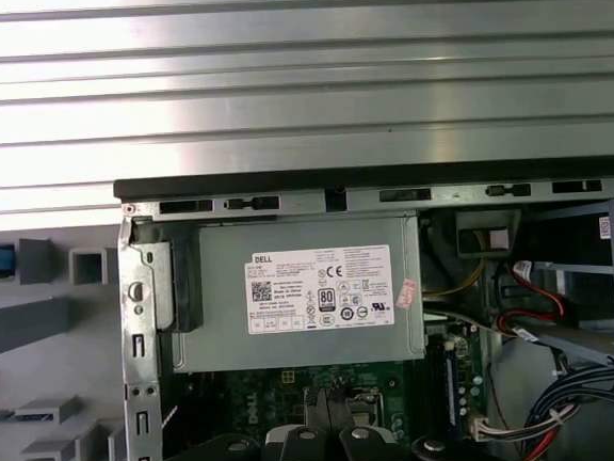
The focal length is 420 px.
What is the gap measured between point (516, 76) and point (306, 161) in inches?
8.35

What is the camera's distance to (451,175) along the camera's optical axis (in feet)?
0.713

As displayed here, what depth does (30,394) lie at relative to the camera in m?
0.359

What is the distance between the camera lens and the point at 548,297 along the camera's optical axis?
300mm

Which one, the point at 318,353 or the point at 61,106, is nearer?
the point at 318,353

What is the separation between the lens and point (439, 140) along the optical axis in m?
0.390

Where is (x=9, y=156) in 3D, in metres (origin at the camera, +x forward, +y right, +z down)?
(0.376, -0.270, -0.067)

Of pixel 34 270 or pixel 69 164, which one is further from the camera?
pixel 69 164

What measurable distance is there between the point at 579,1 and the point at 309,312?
1.325 feet

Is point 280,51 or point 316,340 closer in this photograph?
point 316,340

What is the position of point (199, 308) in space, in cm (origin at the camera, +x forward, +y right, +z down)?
(21.8, -5.6, 4.1)

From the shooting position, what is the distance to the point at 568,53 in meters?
0.398

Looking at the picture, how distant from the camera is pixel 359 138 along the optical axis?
38.8 centimetres

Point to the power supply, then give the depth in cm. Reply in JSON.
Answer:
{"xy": [301, 300], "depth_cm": 22.2}

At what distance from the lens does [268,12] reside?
0.390 meters

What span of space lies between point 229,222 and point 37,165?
26.1cm

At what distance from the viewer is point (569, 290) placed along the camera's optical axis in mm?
308

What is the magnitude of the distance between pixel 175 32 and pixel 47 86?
12.7 centimetres
